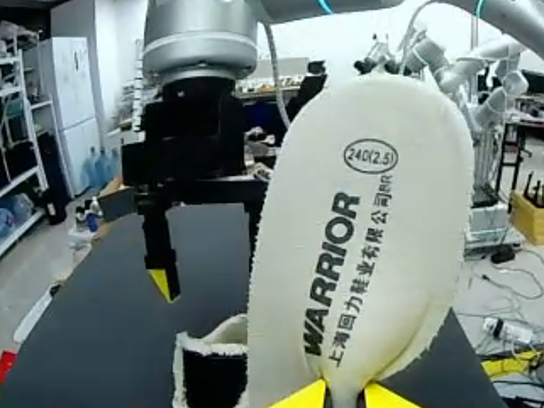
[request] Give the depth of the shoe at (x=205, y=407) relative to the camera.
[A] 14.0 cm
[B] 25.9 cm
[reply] B
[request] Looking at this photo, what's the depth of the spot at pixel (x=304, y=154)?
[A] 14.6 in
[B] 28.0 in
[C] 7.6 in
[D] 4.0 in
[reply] D
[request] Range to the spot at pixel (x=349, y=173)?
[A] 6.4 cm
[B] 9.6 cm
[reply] B
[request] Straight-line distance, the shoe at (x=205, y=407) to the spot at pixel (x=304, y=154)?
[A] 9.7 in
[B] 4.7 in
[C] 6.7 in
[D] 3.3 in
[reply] A
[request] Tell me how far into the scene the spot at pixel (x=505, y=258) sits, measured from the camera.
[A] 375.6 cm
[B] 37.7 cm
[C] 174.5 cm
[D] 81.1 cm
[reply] C
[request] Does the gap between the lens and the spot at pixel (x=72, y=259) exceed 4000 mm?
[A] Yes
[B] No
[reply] B
